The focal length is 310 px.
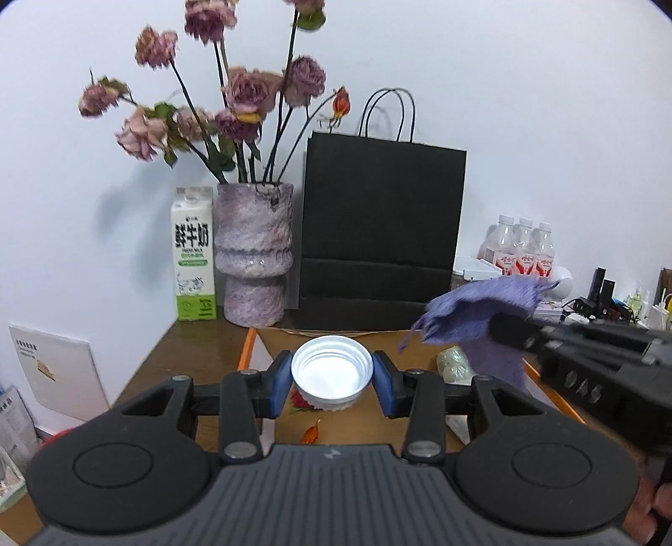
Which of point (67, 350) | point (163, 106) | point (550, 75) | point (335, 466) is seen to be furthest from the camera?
point (67, 350)

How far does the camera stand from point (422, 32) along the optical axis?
464 millimetres

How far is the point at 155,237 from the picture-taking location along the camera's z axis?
0.573 meters

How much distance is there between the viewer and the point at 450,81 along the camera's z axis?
0.502 m

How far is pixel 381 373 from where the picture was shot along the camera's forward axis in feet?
0.402

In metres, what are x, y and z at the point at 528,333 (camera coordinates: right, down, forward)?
(0.115, 0.031, 0.157)

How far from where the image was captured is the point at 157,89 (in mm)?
475

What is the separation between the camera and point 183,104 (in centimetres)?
48.7

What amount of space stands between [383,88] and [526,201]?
0.394 metres

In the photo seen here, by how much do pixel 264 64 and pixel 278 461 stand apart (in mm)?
622

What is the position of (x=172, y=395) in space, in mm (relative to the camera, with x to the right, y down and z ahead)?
(-49, 35, 82)

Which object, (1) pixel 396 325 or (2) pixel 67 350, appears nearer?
(1) pixel 396 325

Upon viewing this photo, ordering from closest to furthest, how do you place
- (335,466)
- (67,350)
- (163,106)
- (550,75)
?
(335,466)
(163,106)
(550,75)
(67,350)

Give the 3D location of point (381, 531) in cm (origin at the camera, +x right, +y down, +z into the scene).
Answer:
(0.8, 4.0, 3.8)

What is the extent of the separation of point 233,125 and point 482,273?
18.30 inches

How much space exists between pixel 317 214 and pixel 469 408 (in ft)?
1.365

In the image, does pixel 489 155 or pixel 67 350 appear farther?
pixel 67 350

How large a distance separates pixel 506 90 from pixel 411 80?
0.222 metres

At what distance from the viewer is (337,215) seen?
18.85 inches

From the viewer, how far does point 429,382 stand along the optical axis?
97 millimetres

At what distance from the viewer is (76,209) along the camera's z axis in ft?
1.754

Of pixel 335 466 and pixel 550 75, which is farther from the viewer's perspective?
pixel 550 75

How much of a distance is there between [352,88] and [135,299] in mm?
637
